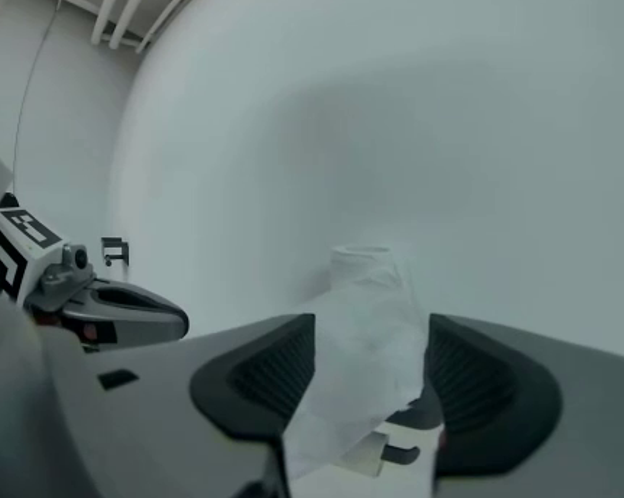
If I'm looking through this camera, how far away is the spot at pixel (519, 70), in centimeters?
10.1 centimeters.
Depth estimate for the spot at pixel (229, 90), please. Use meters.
0.369 meters.
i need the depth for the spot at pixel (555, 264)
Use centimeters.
11.1 centimeters.
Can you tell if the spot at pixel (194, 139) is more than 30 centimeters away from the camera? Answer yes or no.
Yes.
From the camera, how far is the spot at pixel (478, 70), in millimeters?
126 millimeters.
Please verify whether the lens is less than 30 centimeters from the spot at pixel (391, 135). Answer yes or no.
Yes.
